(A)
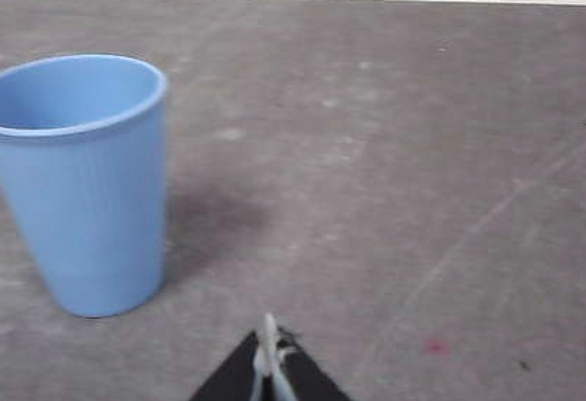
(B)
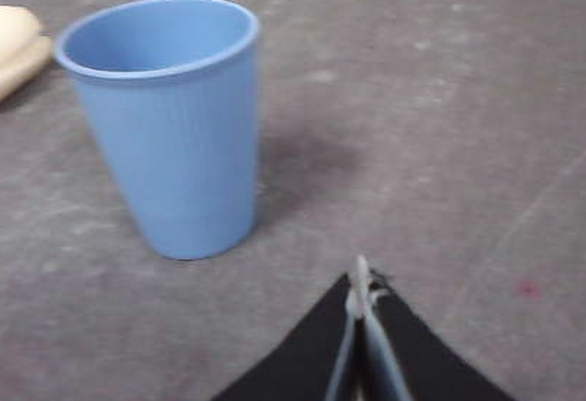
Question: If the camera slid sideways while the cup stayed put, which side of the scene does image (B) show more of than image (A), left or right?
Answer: Left.

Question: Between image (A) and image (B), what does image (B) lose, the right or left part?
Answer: Right.

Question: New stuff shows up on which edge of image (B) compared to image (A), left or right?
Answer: Left.

